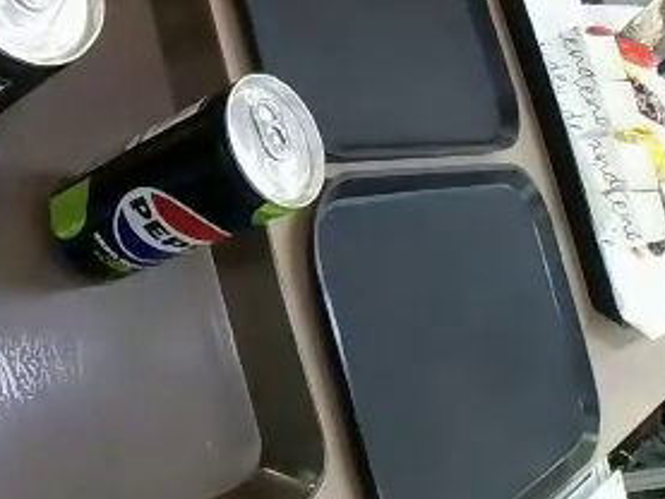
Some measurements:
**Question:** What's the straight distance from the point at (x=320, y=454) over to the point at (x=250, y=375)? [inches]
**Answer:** It comes to 2.3 in.

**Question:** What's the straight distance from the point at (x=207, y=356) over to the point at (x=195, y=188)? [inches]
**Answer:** It comes to 6.3 in.

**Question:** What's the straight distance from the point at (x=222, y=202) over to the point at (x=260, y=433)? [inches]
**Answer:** It comes to 7.7 in.

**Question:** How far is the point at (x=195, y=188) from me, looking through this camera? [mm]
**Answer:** It's roughly 326 mm from the lens.

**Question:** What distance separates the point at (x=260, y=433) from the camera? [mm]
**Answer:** About 478 mm.

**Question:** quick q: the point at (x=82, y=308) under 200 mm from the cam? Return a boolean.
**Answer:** False

